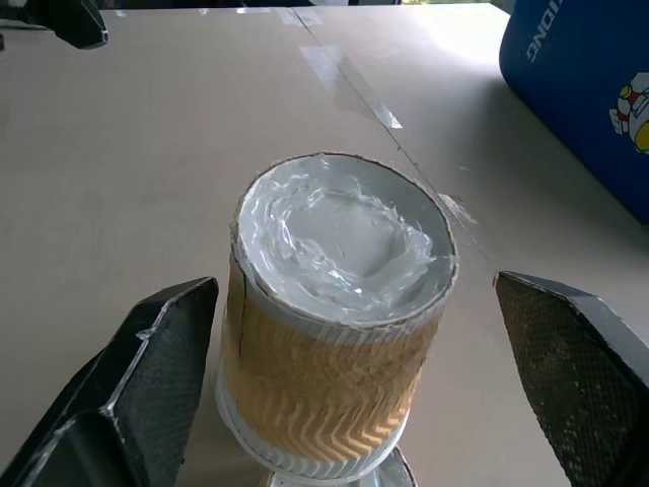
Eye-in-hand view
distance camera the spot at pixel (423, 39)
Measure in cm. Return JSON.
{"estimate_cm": 56.8}
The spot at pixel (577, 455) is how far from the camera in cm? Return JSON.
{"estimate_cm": 7.0}
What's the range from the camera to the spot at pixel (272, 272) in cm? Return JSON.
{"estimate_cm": 8.5}
